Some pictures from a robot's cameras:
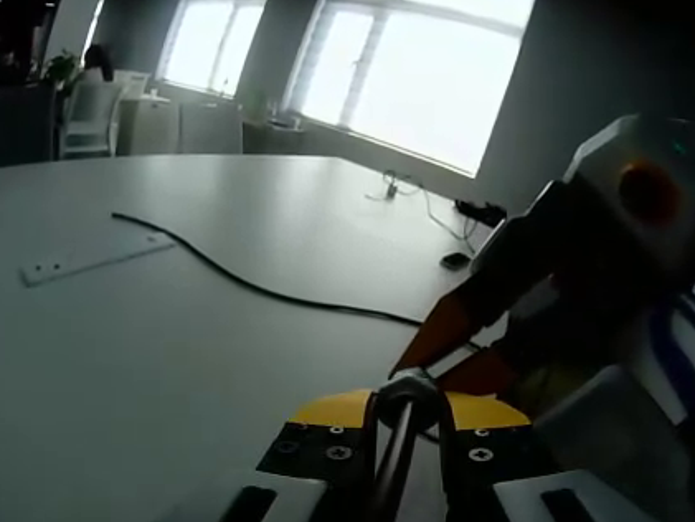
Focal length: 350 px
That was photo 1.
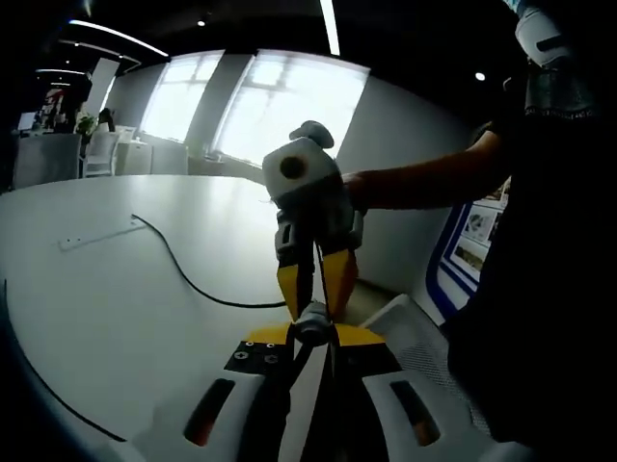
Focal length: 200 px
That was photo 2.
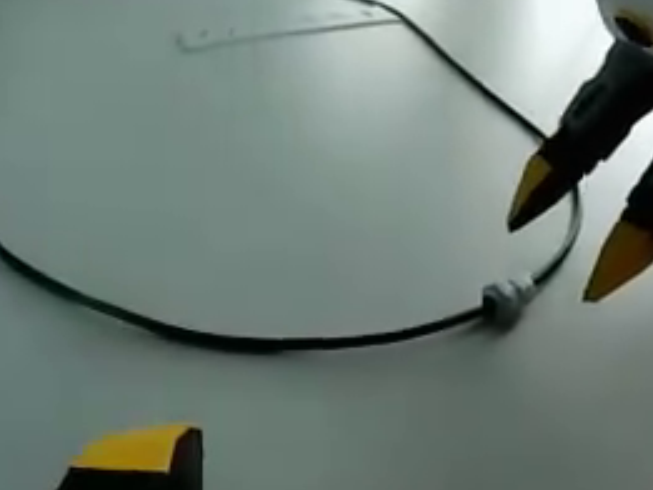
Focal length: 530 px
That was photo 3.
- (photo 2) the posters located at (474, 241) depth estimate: 139.7 cm
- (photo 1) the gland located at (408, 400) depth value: 11.5 cm
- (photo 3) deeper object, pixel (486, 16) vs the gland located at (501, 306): Pixel (486, 16)
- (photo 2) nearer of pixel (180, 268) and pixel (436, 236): Pixel (180, 268)
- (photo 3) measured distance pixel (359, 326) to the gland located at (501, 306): 7.9 cm
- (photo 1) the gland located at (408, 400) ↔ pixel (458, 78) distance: 264.5 cm
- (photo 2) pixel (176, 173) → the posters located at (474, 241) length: 282.6 cm
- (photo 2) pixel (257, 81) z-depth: 238.5 cm
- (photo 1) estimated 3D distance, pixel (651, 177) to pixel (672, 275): 4.7 cm
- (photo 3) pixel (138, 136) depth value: 41.3 cm
